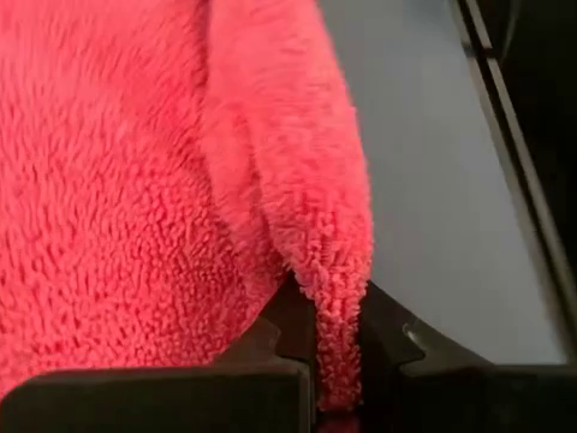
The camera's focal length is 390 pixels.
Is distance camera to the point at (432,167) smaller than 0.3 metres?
Yes
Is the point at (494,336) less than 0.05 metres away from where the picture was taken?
No
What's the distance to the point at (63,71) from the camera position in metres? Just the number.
0.115
